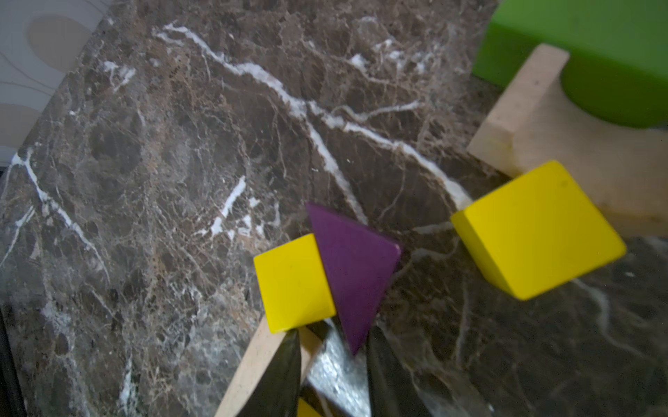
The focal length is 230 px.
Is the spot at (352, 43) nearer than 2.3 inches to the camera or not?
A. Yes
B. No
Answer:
B. No
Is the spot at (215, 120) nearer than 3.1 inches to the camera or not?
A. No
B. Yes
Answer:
A. No
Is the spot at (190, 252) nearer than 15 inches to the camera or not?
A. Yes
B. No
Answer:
A. Yes
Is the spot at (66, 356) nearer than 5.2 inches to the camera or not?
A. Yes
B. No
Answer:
B. No
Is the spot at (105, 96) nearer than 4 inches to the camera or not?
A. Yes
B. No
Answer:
B. No
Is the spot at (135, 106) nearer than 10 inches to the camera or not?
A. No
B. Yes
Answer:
B. Yes
